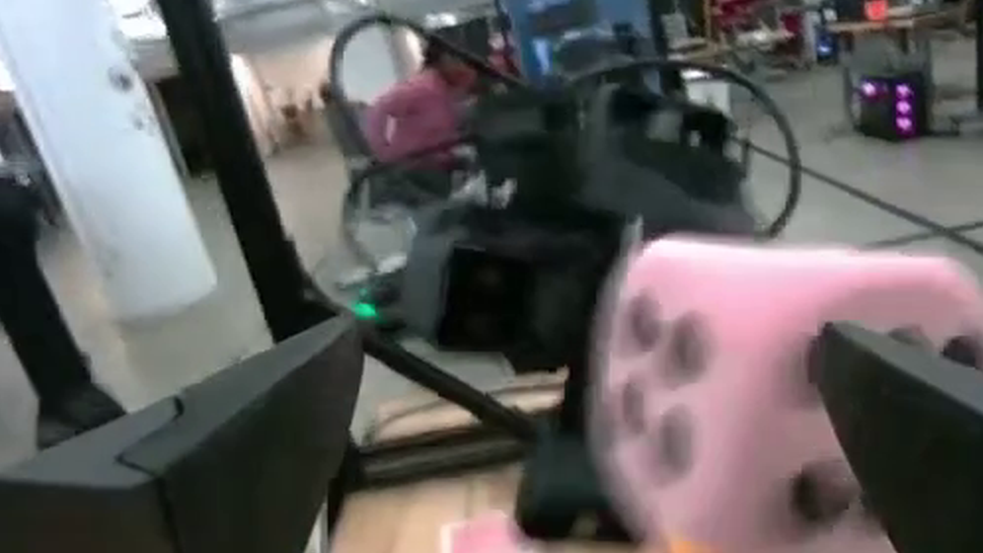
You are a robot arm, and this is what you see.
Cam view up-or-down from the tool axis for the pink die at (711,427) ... down
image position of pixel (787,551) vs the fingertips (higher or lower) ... lower
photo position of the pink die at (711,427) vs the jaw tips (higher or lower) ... lower
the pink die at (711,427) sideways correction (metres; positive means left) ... -0.03
